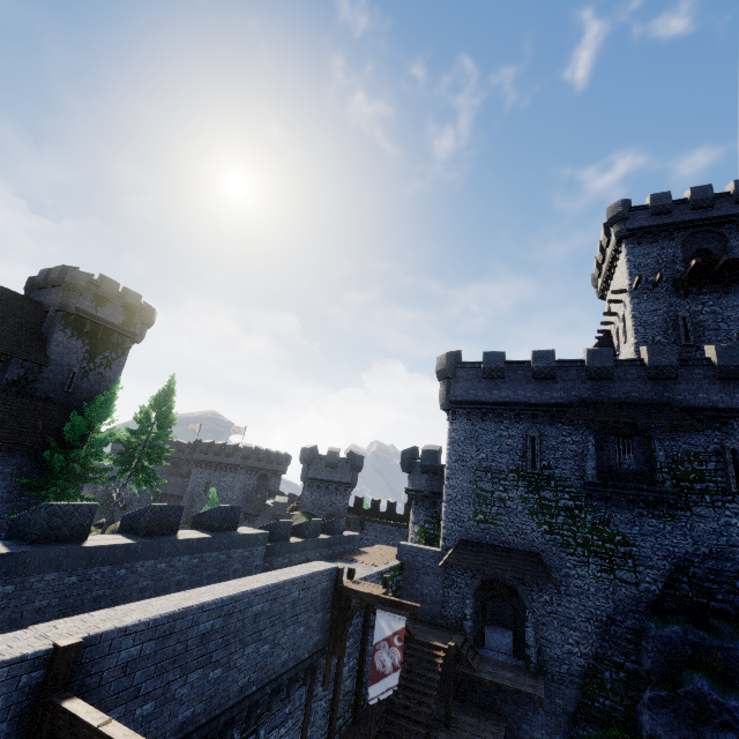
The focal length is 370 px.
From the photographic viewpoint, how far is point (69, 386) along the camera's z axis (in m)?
30.8

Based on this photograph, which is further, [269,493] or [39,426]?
[269,493]

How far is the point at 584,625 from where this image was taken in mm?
18875

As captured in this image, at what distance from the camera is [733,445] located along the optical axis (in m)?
18.8

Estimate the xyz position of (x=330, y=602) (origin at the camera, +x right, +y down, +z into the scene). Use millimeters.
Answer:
(-1467, 8825, 14016)

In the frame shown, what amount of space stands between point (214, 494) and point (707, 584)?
38714mm

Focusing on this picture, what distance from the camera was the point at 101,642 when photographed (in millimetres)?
6621

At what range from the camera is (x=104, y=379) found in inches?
1312

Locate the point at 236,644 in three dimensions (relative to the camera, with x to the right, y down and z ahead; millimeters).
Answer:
(-3463, 7150, 9594)

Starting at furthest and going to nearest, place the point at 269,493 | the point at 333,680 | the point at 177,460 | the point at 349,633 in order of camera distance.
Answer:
the point at 177,460 > the point at 269,493 > the point at 349,633 > the point at 333,680

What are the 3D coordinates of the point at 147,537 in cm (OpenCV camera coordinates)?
(-706, 534, 1173)

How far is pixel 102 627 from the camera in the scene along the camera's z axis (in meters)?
6.77

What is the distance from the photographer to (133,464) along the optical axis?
31.3 meters

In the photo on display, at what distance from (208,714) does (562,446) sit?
2048cm

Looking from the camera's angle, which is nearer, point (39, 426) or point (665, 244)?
point (39, 426)

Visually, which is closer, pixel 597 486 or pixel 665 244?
pixel 597 486

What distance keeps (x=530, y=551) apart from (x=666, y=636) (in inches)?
247

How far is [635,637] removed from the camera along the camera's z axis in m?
17.4

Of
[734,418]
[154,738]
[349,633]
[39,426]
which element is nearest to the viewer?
[154,738]

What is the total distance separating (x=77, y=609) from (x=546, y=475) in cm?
2170

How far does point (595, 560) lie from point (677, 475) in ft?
20.4

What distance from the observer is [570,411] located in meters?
21.4

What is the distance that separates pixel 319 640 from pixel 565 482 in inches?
617
